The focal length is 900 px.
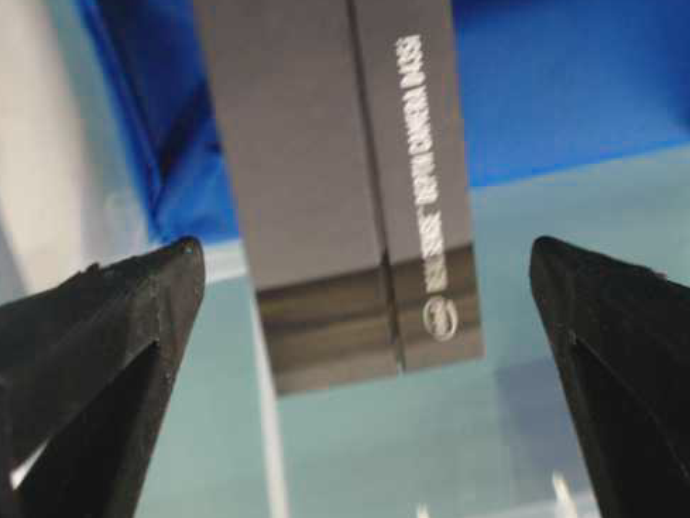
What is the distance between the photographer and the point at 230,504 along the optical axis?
1.300ft

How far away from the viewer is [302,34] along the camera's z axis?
0.599 ft

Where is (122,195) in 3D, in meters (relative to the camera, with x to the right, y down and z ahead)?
(-0.065, -0.018, 0.261)

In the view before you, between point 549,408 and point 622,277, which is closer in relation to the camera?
point 622,277

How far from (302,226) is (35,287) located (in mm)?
58

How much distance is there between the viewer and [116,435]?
135mm

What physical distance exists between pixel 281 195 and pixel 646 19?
0.508 ft

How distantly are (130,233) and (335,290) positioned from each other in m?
0.08

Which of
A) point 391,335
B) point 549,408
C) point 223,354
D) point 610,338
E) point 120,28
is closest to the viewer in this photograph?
point 610,338

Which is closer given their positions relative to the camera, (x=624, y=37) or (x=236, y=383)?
(x=624, y=37)

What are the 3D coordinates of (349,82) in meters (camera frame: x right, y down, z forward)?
(0.001, -0.037, 0.189)

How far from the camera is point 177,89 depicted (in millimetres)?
278

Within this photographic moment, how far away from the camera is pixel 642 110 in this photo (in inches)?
11.83

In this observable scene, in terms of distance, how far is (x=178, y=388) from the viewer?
36.4cm

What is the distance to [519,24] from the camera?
0.28m

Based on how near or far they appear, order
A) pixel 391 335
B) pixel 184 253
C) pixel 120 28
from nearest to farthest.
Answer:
pixel 184 253 < pixel 391 335 < pixel 120 28

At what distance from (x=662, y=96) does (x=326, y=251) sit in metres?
0.15

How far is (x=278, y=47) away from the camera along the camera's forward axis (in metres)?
0.18

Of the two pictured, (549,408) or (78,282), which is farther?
(549,408)

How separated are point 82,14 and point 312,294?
103mm

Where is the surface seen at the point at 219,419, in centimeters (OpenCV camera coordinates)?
(-5.2, 6.6, 37.4)

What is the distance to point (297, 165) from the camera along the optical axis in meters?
0.20

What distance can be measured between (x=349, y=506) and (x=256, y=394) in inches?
2.94
